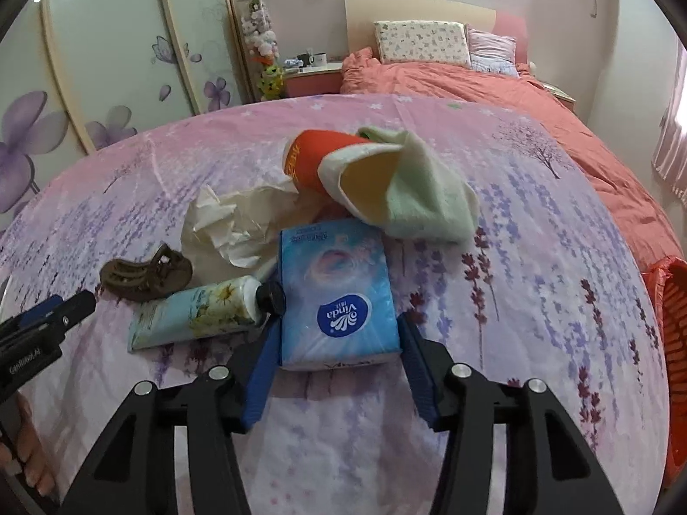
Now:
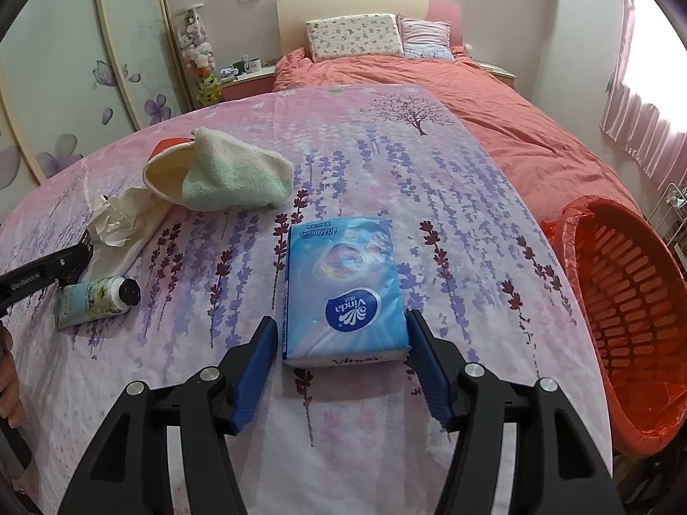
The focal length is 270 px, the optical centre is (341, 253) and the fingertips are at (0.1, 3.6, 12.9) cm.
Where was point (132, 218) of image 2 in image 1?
[264, 227]
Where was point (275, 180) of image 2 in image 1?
[469, 213]
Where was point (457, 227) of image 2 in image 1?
[603, 287]
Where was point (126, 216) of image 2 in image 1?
[260, 226]
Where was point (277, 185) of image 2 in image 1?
[470, 220]
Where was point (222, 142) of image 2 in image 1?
[431, 157]
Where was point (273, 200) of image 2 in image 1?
[467, 238]
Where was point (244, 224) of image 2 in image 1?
[425, 260]
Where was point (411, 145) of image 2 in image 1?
[553, 189]
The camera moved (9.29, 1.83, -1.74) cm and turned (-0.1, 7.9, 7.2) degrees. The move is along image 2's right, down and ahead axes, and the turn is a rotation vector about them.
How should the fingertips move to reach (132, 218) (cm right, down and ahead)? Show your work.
Match in image 1: (264, 227)
Lens distortion: too large to triangulate
Depth ≈ 15.3 cm
Right of the camera ≈ -15.3 cm
Down from the camera ≈ -2.6 cm
Offset = (right, down, depth) - fingertips = (-15.3, -2.6, 15.3) - (0.1, 3.6, 12.9) = (-15.4, -6.2, 2.4) cm
Between the fingers? no
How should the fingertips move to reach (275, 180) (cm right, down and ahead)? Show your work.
Match in image 1: (469, 213)
Lens distortion: too large to triangulate
Depth ≈ 16.7 cm
Right of the camera ≈ -4.3 cm
Down from the camera ≈ -4.8 cm
Offset = (right, down, depth) - fingertips = (-4.3, -4.8, 16.7) - (0.1, 3.6, 12.9) = (-4.4, -8.4, 3.8) cm
Between the fingers? no
